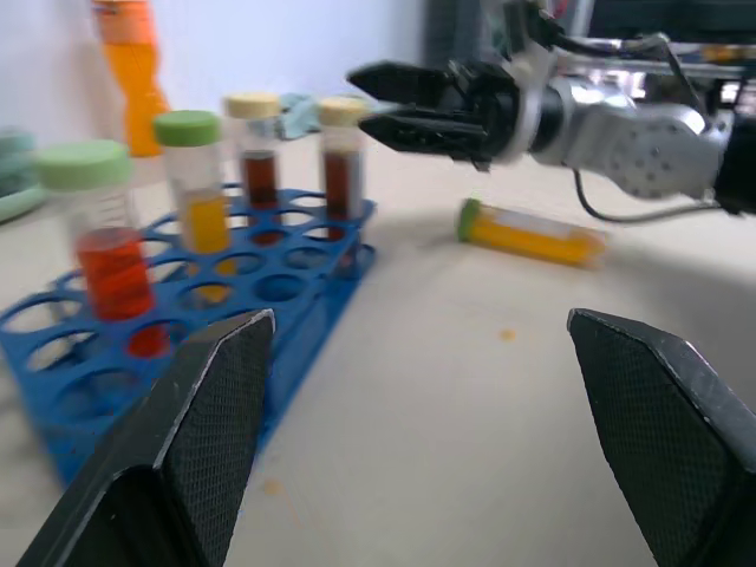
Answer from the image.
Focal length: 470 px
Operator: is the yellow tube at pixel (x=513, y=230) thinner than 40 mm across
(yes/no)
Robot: Yes.
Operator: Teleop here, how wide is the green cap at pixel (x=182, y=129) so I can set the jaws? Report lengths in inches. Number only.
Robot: 1.2
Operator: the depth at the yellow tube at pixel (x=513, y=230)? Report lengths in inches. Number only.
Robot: 14.4
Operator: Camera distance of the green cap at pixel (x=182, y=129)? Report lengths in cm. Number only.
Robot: 22.9
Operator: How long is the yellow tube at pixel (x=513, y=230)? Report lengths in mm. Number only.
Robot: 110
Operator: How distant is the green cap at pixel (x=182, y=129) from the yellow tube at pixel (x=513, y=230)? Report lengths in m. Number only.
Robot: 0.246
